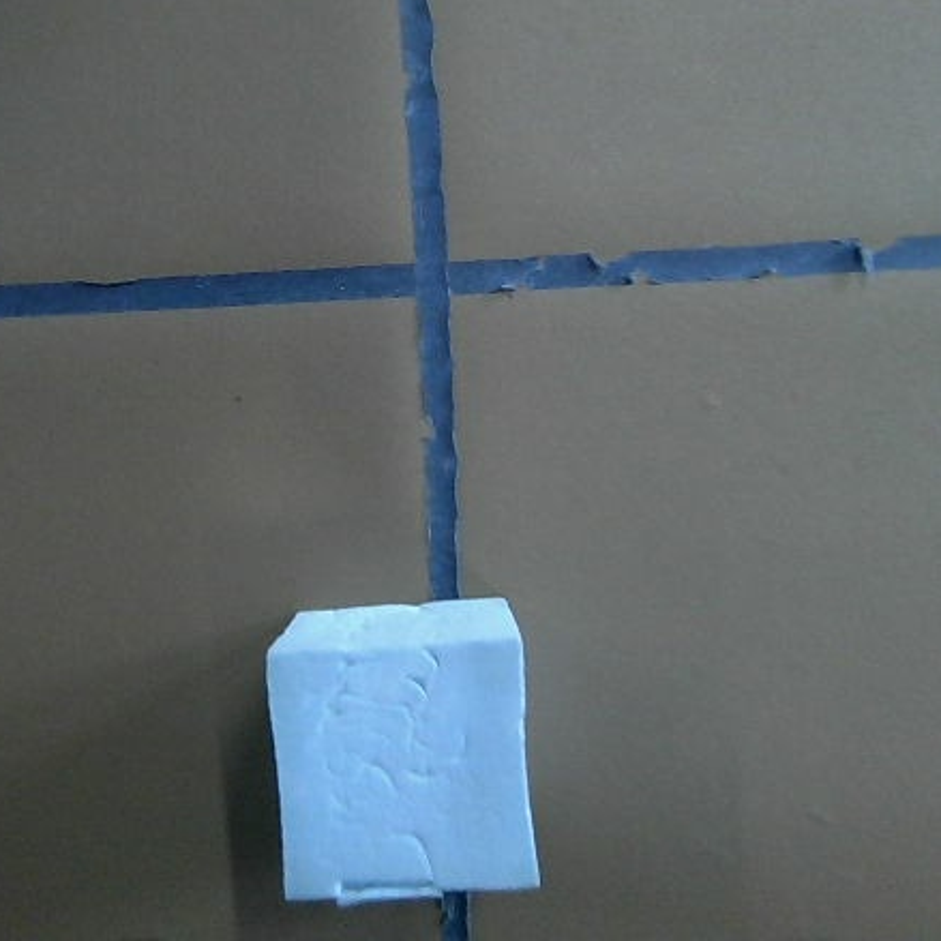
Question: Measure the width of the top block at (397, 699) from the image.
Answer: 5.7 cm

